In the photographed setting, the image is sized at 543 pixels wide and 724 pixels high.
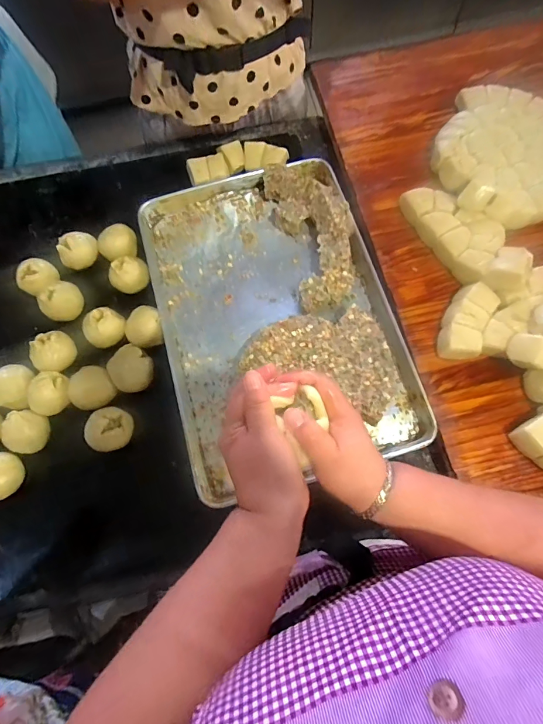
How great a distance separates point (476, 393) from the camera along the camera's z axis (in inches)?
25.62

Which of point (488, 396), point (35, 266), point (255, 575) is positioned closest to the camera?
point (255, 575)

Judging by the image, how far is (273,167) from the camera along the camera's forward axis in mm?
773

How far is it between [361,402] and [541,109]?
710mm

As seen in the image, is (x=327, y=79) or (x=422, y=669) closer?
(x=422, y=669)

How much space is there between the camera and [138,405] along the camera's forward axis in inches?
29.46

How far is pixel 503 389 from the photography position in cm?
65.0

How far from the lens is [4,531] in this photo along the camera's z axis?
0.658 metres

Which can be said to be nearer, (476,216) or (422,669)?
(422,669)

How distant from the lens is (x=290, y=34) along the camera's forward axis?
0.768 m

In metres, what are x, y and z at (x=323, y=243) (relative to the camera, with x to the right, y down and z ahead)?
(0.099, -0.223, 0.731)

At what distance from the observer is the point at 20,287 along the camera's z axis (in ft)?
2.444

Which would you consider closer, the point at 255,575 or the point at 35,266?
the point at 255,575

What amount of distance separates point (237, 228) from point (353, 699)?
30.35 inches

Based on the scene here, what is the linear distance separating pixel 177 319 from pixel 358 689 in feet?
2.110

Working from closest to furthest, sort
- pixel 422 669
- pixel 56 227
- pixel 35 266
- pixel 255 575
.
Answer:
pixel 422 669
pixel 255 575
pixel 35 266
pixel 56 227

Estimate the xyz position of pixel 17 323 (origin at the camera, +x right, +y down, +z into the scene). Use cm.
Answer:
(-53.2, -8.0, 81.5)

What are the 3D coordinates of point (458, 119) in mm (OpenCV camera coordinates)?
(378, -490, 785)

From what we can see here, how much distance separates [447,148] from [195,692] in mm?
899

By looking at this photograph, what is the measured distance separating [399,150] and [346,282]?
1.139 ft

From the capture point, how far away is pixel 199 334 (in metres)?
0.733

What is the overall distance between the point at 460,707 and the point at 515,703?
0.078ft

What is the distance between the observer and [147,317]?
2.303ft
